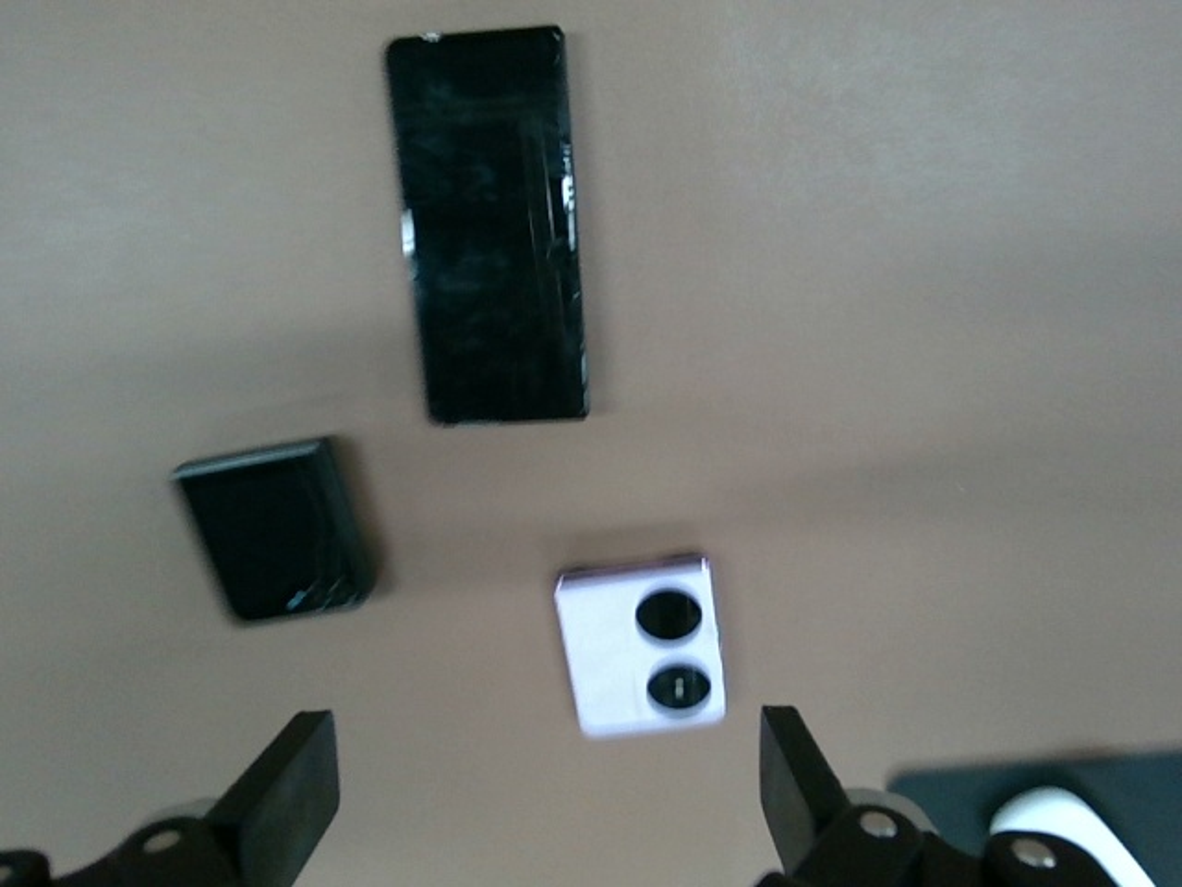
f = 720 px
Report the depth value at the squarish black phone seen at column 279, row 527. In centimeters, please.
33.5 centimeters

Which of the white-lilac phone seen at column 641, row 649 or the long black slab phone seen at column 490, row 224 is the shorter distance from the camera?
the long black slab phone

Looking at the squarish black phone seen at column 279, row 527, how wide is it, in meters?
0.074 meters

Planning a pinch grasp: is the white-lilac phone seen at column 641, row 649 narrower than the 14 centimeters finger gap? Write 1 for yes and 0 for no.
1

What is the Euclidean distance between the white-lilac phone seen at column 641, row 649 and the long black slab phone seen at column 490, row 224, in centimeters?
20.9 centimeters

